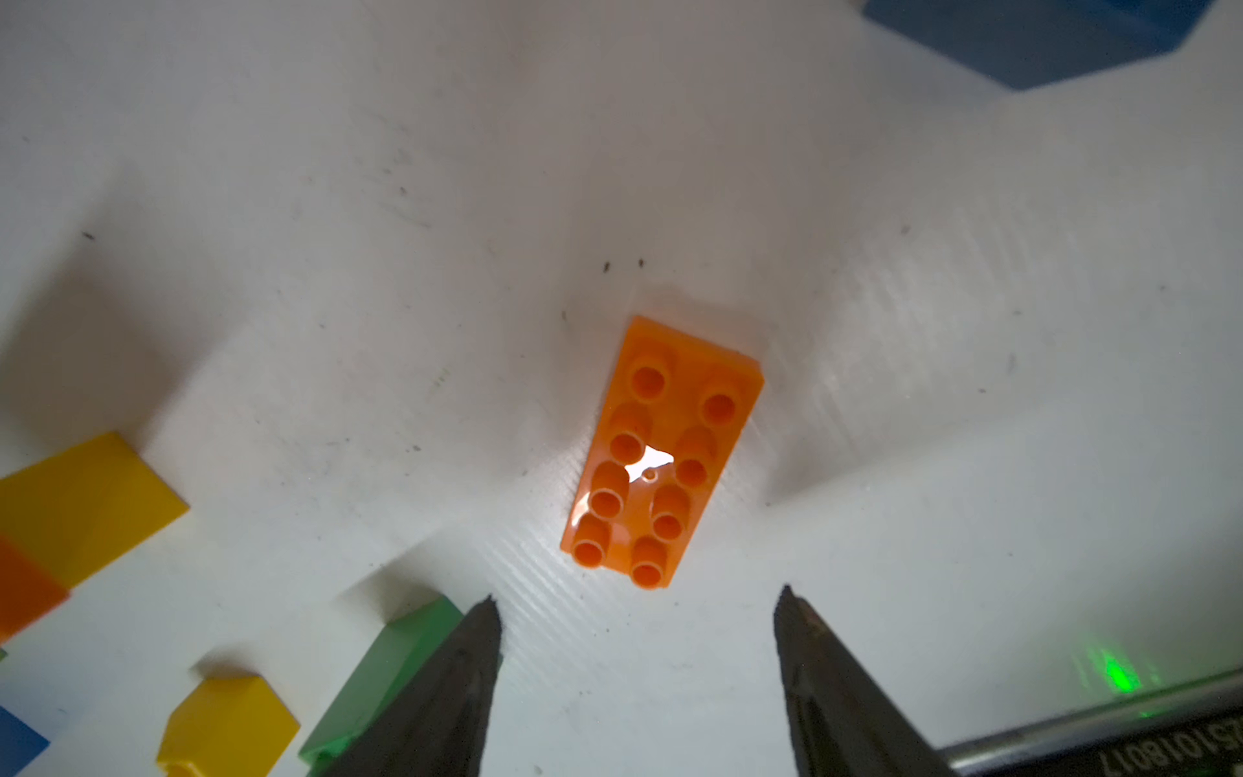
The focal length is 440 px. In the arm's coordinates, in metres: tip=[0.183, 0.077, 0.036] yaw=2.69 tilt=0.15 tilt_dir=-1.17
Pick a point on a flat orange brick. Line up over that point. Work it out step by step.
Flat orange brick: at (663, 450)
Spot straight below the gripper: (640, 549)
Error right in the image ~ 0.006 m
Error up in the image ~ 0.027 m
Image right, in the arm's axes = (cos(yaw), sin(yaw)) = (cos(2.69), sin(2.69)) = (-0.900, 0.436)
Image up, in the arm's axes = (-sin(yaw), cos(yaw)) = (-0.436, -0.900)
Move = error right * image right + error up * image up = 0.006 * (-0.900, 0.436) + 0.027 * (-0.436, -0.900) = (-0.017, -0.022) m
Goal = tip + move = (0.183, 0.077) + (-0.017, -0.022) = (0.166, 0.055) m
Distance to move = sqrt((-0.017)**2 + (-0.022)**2) = 0.028 m
Lined up before moving (within 0.02 m)? 0.028 >= 0.02, so no
